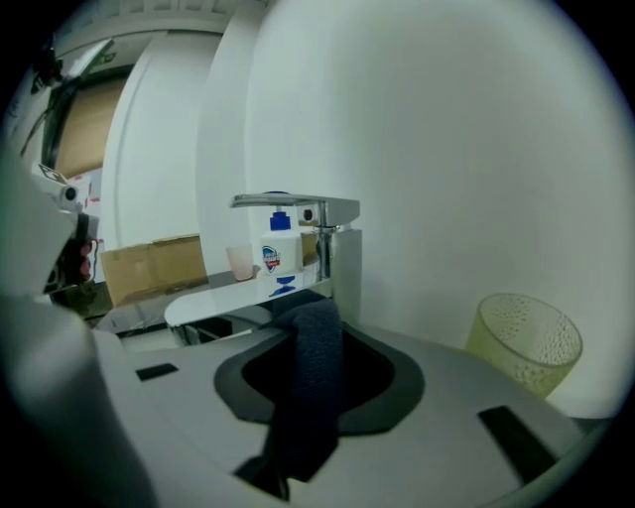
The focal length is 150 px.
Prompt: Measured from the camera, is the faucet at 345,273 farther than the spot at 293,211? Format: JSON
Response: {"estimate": false}

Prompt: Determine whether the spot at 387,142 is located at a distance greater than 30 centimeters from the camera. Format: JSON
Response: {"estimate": false}

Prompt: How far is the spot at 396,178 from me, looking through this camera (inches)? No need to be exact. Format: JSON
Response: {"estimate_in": 5}

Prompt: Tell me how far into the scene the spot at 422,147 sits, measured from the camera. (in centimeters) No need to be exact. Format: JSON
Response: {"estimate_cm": 11}

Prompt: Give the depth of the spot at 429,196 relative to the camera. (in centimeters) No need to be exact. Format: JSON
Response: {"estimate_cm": 12}

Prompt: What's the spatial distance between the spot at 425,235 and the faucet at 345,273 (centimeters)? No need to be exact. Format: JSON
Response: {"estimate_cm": 9}

